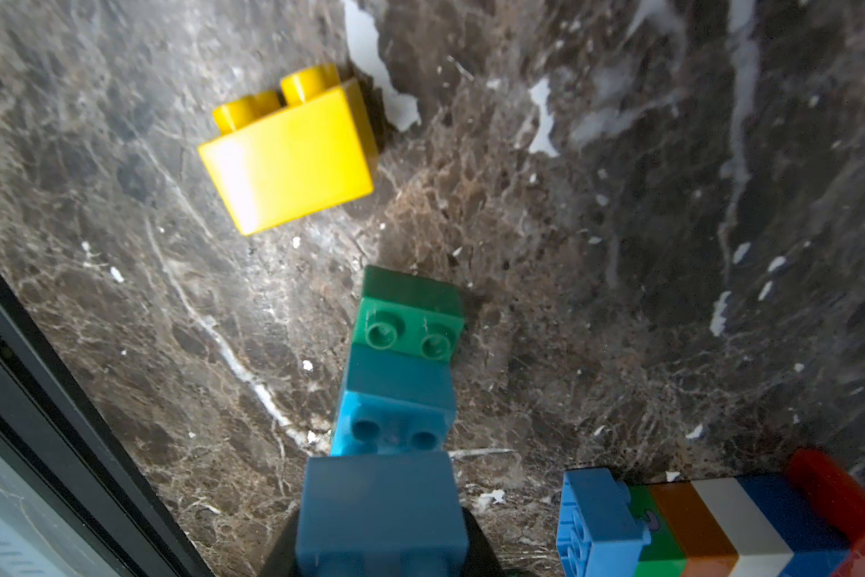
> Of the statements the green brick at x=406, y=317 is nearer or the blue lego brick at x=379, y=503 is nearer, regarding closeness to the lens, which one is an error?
the green brick is nearer
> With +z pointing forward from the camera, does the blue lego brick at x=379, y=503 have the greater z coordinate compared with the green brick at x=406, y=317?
no
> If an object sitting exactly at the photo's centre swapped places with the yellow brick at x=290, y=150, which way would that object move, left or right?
left
